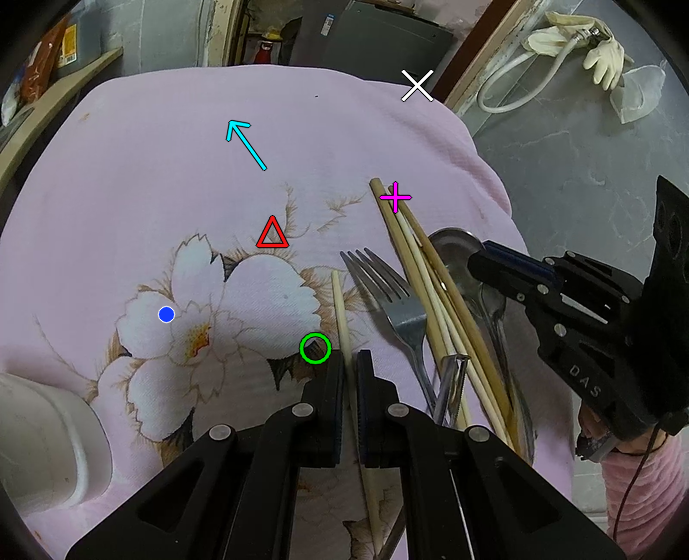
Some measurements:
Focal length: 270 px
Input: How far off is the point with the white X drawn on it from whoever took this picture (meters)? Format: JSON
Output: {"value_m": 0.875}
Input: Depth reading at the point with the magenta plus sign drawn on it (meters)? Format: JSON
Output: {"value_m": 0.174}
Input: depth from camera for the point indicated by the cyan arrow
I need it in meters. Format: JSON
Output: {"value_m": 0.158}
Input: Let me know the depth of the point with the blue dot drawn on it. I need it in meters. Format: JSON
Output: {"value_m": 0.100}
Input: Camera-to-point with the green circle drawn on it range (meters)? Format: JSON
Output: {"value_m": 0.120}
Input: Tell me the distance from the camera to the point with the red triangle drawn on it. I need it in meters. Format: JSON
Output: {"value_m": 0.135}
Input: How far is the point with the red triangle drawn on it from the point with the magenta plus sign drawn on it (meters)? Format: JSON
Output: {"value_m": 0.089}
